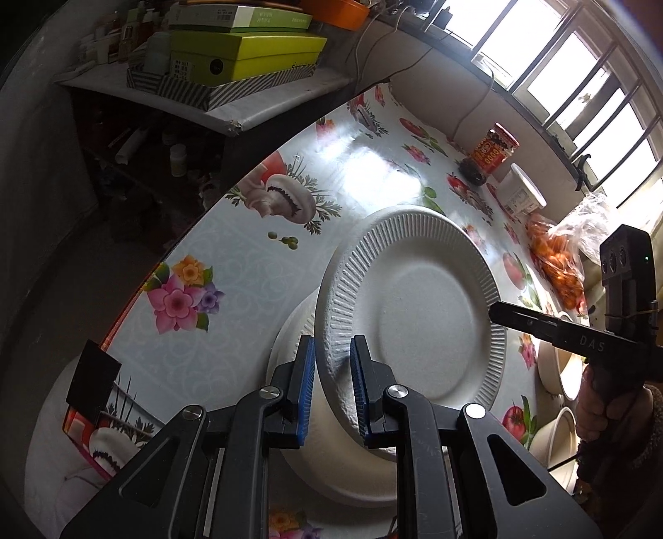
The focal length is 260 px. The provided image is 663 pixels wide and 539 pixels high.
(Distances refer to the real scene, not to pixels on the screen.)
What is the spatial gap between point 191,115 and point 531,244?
67.9 centimetres

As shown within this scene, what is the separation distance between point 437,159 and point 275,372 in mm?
472

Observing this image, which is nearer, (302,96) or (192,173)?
(302,96)

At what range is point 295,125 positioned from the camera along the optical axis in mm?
432

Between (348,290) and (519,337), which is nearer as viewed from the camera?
(348,290)

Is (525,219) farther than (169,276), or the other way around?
(525,219)

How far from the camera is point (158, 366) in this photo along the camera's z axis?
0.123 meters

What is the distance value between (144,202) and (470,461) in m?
0.944

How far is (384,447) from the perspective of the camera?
67 millimetres

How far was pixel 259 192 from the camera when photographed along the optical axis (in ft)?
0.679

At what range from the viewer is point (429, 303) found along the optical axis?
164 millimetres

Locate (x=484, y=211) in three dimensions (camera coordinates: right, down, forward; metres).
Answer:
(0.279, -0.120, 0.387)

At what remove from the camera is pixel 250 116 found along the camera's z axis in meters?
0.278

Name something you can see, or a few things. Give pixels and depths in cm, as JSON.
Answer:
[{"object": "white foam plate", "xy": [419, 315], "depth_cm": 15.7}, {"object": "counter", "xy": [232, 299], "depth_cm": 16.3}]

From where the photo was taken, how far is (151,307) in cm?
13.6

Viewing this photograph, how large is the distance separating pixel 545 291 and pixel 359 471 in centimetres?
48.4

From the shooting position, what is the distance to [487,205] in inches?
16.23

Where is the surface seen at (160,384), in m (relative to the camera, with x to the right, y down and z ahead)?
(-0.102, 0.064, 0.119)
